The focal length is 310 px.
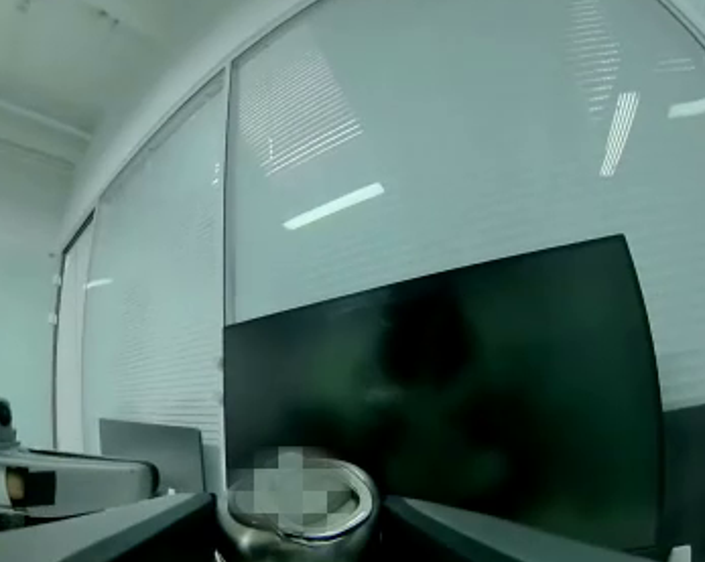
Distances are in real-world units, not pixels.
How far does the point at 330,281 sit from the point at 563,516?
0.539m

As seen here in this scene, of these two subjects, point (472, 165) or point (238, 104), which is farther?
point (238, 104)

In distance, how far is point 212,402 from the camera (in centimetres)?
68.7

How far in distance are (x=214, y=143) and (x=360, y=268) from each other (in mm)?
792

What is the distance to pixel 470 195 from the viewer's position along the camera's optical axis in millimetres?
549

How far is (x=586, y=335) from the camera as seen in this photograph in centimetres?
29.4

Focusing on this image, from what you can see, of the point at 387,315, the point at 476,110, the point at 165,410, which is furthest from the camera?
the point at 165,410

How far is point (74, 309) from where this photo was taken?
1.535m

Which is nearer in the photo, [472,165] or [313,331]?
[313,331]

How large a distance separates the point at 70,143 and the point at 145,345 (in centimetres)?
277.0

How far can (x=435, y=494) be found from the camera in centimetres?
29.8

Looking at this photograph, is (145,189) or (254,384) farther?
(145,189)

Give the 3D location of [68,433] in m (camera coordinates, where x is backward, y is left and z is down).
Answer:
(-1.257, 1.791, 0.890)

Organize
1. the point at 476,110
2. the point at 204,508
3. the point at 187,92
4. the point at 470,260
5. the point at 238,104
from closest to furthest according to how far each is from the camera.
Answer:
the point at 204,508 → the point at 470,260 → the point at 476,110 → the point at 238,104 → the point at 187,92

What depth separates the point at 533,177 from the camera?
50.6 cm

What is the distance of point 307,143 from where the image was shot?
30.45 inches

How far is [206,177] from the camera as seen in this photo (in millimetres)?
965

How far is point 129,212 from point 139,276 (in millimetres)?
461

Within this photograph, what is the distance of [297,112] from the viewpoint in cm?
82.8

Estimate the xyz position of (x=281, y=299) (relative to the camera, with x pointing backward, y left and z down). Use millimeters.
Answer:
(-681, 160, 39)

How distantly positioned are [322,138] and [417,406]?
2.179 feet

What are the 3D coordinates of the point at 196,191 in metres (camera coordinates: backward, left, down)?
(-0.974, 0.523, -0.327)

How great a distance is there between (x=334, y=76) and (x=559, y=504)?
100.1 centimetres
